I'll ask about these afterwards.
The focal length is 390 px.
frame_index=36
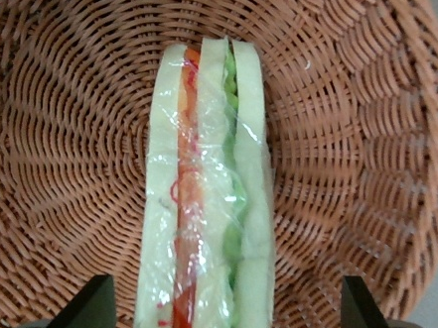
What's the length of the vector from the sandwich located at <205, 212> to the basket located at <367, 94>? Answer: ~11.1 cm
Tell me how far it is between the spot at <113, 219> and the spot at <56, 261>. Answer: ~4.9 cm
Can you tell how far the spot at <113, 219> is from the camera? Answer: ~24.8 cm
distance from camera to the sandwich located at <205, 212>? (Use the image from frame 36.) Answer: ~14.3 cm
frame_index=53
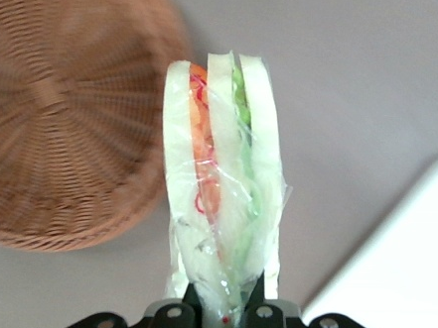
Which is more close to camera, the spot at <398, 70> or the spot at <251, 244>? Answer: the spot at <251, 244>
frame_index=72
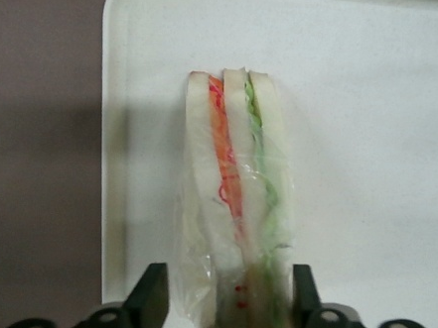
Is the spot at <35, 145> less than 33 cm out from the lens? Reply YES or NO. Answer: YES
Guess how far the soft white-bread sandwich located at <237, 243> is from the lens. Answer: ~15.1 cm
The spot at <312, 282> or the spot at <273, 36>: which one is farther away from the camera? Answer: the spot at <273, 36>
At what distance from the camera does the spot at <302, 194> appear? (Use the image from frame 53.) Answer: ~39.6 cm
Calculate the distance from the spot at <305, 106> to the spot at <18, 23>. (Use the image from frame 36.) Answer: ~16.5 cm
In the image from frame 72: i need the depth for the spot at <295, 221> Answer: ~24.6 cm
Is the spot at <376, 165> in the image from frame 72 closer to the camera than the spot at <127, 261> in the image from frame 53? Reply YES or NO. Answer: YES
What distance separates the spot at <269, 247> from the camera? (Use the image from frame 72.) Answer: ~15.2 cm
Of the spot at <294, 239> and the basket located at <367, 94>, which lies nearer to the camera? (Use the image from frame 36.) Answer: the basket located at <367, 94>
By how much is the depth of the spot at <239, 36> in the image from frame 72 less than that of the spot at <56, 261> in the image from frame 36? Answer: 3.4 cm
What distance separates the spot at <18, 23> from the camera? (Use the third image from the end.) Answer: ~22.3 cm
